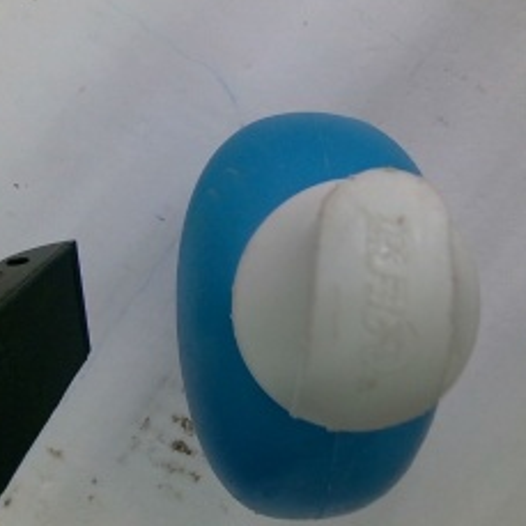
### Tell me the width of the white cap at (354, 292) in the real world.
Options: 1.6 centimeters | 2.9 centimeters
2.9 centimeters

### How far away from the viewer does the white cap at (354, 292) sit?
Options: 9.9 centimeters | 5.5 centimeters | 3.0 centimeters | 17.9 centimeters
5.5 centimeters

